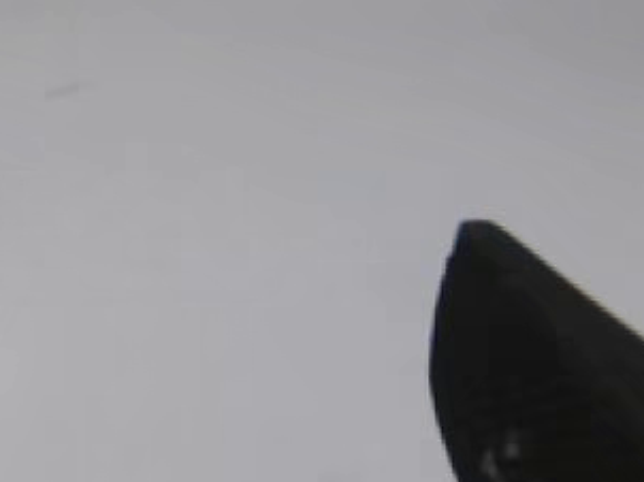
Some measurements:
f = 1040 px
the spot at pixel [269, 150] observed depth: 37 centimeters
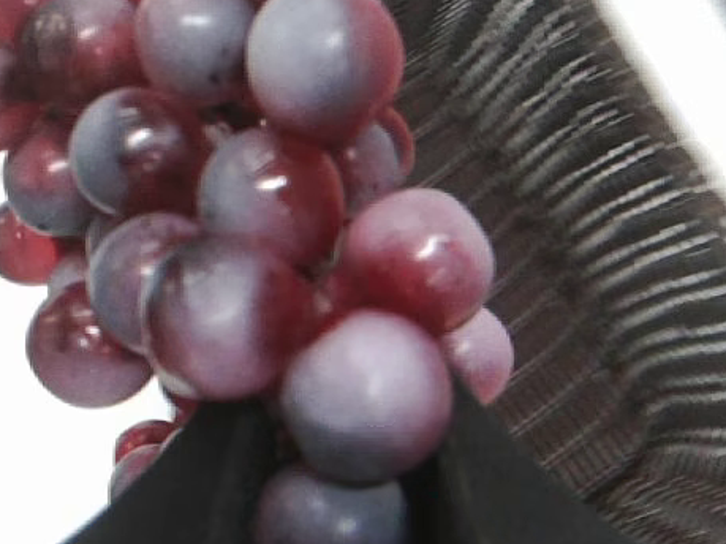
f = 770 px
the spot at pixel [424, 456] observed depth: 9 centimeters
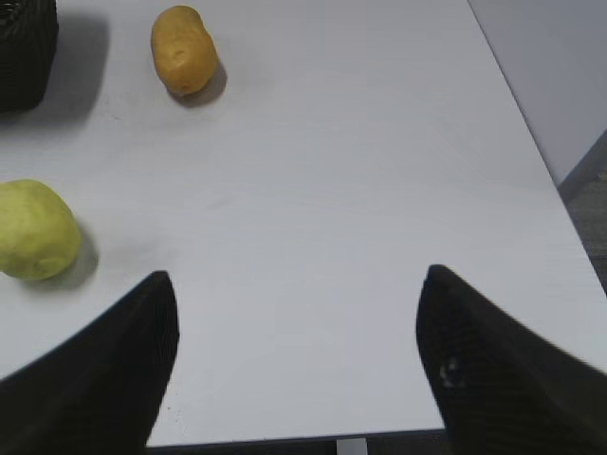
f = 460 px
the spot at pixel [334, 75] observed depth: 48 centimeters
